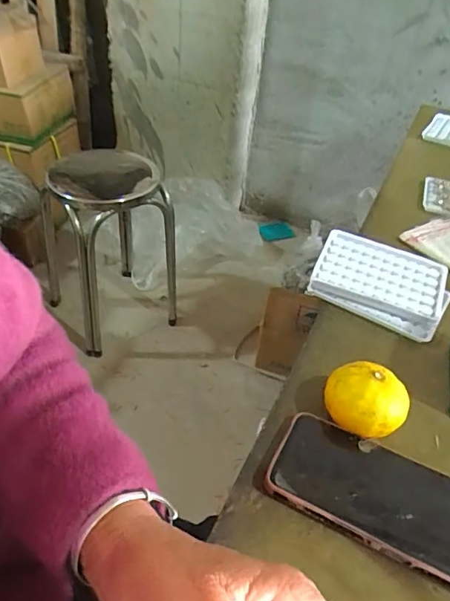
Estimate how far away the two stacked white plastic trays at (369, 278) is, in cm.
50.1
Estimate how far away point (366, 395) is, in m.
0.36
